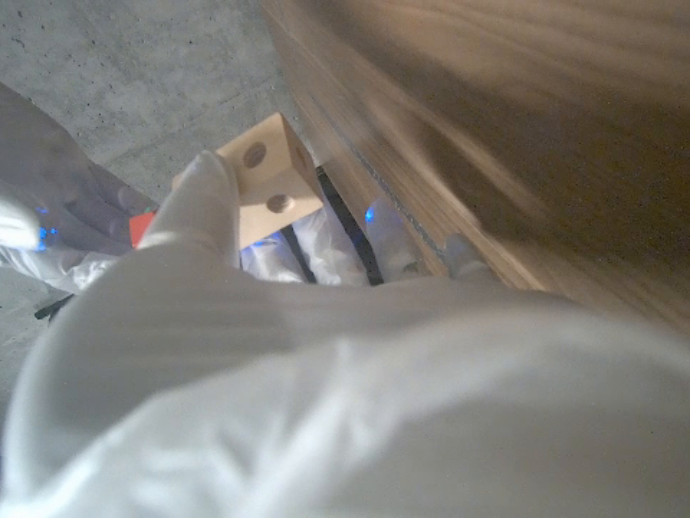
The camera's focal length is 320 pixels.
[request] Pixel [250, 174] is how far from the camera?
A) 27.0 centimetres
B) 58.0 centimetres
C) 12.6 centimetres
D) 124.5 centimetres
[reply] C
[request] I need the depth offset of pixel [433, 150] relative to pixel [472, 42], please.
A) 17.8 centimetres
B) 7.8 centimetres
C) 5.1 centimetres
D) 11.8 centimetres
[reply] B
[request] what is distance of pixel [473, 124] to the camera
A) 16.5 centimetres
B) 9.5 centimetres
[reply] A
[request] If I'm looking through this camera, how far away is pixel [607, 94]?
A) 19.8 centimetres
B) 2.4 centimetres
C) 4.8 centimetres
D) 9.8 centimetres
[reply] D
